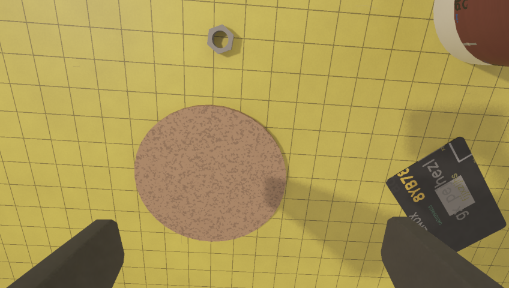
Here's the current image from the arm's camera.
The card at <448, 196> sits 16.2 cm from the gripper's fingertips.
The straight-line distance between the gripper tips and the coaster at <210, 173> is 8.7 cm.
The distance separating the surface at <123, 118> from the fingertips is 11.6 cm.
The move that takes the tool tip to the nut at <211, 36>, in its own frame, is 2.1 cm left, 6.1 cm up and 7.9 cm forward.
Along the gripper's own axes, the surface at <269, 281> is offset from the fingertips by 1.3 cm right, 11.5 cm down and 8.2 cm forward.
